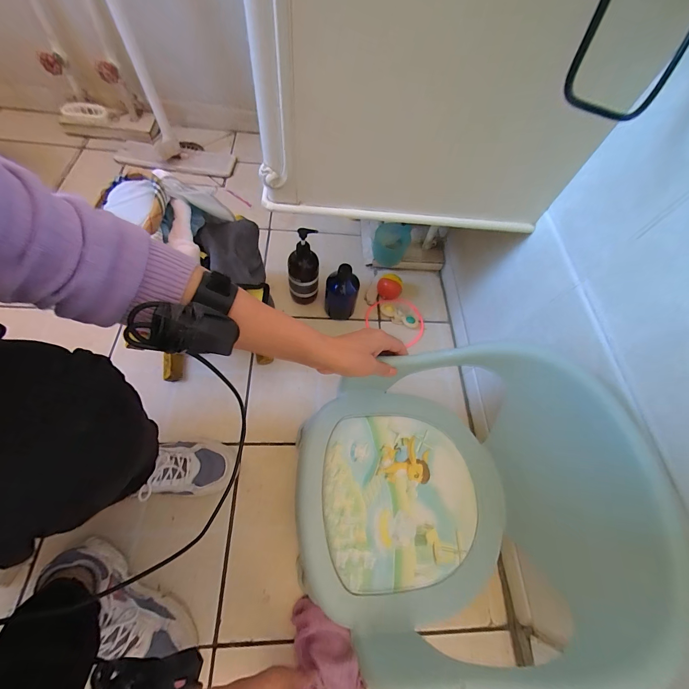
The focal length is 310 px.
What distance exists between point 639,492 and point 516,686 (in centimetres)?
21.8

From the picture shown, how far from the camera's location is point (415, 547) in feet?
1.35

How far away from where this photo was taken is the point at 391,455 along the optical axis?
0.46 metres

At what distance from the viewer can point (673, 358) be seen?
1.066ft

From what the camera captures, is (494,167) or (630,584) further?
(494,167)

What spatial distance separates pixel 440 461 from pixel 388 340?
0.21 metres

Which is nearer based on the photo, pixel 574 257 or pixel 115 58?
pixel 574 257

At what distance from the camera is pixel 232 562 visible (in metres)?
0.54

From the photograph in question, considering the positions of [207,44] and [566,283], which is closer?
[566,283]

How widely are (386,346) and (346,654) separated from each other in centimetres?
47.9

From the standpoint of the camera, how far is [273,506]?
59.8 cm

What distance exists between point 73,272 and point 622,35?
555mm

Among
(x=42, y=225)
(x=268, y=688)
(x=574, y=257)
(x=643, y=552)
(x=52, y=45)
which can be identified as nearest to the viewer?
(x=42, y=225)

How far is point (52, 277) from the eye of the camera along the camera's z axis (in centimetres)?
23.2

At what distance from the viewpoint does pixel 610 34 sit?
309 millimetres

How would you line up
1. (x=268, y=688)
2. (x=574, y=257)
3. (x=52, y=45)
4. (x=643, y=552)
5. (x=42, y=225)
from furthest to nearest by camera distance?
(x=52, y=45) → (x=574, y=257) → (x=268, y=688) → (x=643, y=552) → (x=42, y=225)

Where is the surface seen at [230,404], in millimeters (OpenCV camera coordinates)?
(-252, 132, 686)

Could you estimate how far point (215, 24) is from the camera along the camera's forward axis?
2.922ft

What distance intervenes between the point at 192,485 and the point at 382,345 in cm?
43.4

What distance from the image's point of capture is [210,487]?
0.57 metres

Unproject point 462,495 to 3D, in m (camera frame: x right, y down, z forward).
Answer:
(0.173, 0.221, 0.454)

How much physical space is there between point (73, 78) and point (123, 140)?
197 millimetres

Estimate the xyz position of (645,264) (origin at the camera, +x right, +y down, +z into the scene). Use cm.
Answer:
(34.8, -9.2, 35.9)
